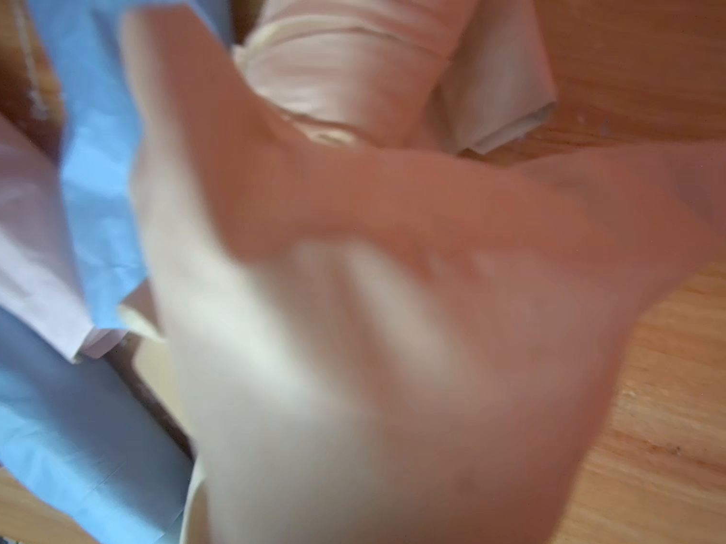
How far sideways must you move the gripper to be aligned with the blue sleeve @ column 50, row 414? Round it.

Left: 16 centimeters.

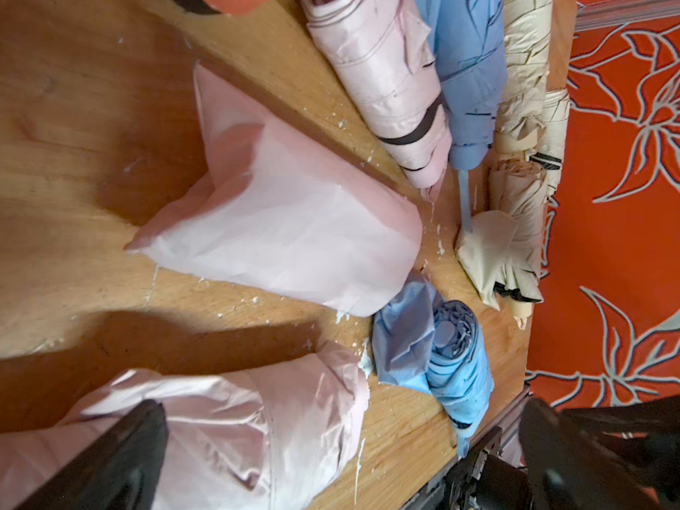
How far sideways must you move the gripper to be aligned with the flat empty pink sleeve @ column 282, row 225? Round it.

Left: 2 centimeters.

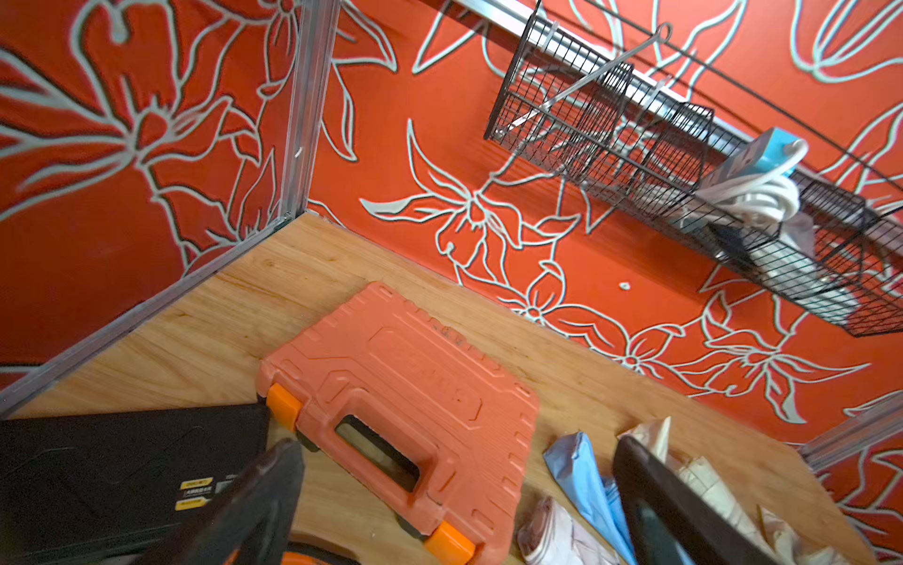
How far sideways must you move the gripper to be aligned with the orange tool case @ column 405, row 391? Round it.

Left: 5 centimeters.

